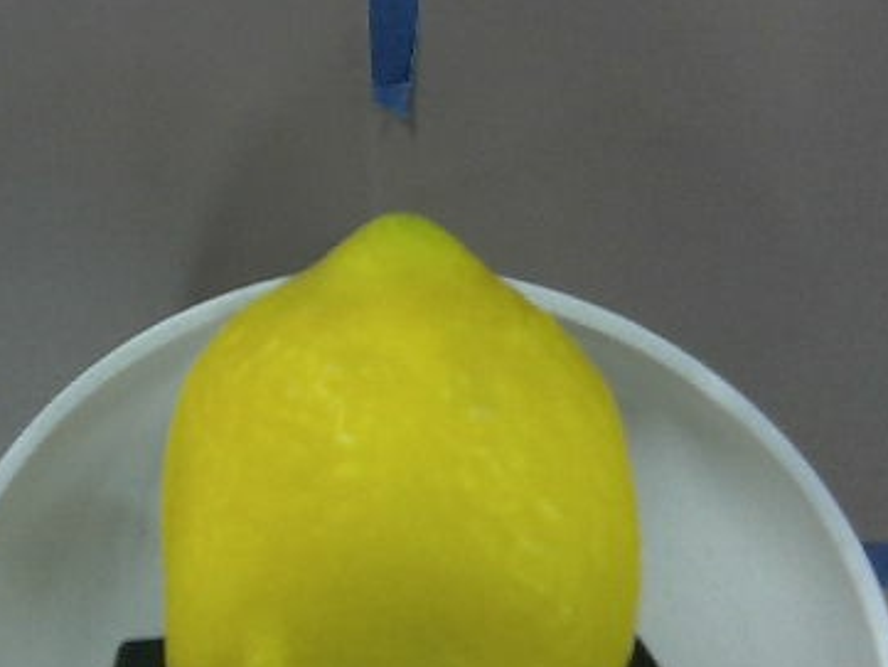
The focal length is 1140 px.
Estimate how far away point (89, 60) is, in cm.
23.6
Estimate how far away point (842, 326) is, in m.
0.23
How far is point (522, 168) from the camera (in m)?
0.23
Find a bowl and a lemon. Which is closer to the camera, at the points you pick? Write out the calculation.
Bowl: pixel (766, 623), depth ≈ 19.4 cm
Lemon: pixel (399, 508), depth ≈ 13.1 cm
Depths: 13.1 < 19.4
Closer to the camera: lemon
